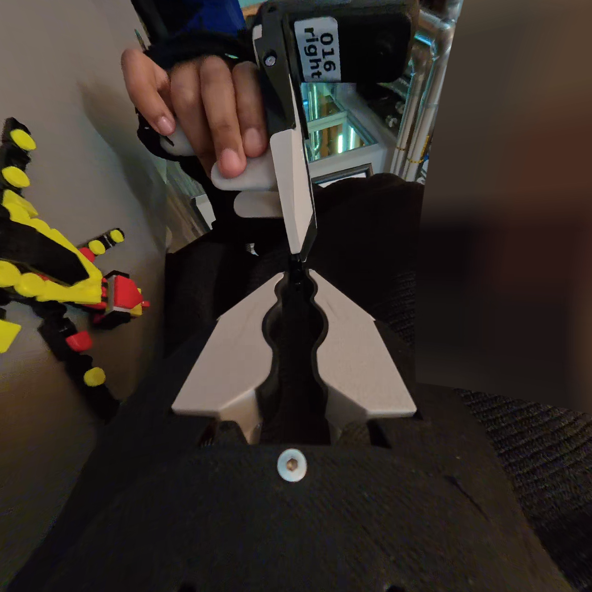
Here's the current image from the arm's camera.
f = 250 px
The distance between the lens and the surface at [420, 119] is 91.7 inches.
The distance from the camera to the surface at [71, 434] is 4.0 inches.
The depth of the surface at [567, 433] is 6.2 inches.
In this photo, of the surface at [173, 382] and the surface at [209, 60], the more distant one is the surface at [209, 60].
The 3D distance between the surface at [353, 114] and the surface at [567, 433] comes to 166.2 inches.
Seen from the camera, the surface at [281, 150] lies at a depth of 5.3 inches.
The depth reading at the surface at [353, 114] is 135.2 inches.
